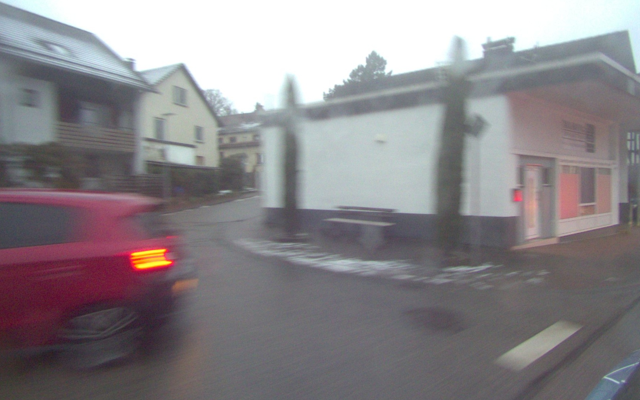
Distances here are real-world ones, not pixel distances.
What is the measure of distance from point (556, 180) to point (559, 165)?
470 millimetres

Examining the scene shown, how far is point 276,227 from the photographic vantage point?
12.2 m

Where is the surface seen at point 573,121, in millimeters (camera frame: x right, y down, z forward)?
(8419, -2512, 11847)

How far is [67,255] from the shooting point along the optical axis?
293cm

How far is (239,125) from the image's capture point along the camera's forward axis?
4904 cm

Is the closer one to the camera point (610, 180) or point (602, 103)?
point (602, 103)

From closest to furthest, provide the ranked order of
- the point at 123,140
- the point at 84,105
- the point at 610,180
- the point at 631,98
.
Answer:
the point at 631,98
the point at 610,180
the point at 84,105
the point at 123,140

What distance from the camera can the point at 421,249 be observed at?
343 inches

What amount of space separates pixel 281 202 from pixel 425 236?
4.19m

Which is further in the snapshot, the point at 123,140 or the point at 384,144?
the point at 123,140

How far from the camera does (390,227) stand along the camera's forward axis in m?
10.8

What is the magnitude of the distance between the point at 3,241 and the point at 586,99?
44.3 feet

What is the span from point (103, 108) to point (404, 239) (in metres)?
18.7

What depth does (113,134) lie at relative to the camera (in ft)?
61.9

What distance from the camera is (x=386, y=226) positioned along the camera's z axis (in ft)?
34.2

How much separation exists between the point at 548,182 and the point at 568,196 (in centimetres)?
97

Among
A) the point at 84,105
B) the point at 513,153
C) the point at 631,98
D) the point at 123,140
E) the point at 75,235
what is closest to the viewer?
the point at 75,235

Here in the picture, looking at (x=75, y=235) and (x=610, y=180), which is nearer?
(x=75, y=235)

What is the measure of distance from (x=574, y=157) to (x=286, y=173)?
9.32m

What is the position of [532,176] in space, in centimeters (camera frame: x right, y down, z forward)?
(612, -64, 1032)

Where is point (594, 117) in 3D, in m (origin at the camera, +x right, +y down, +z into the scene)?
(9.97, -2.90, 12.97)

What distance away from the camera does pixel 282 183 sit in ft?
32.0

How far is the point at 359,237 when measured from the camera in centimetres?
1039
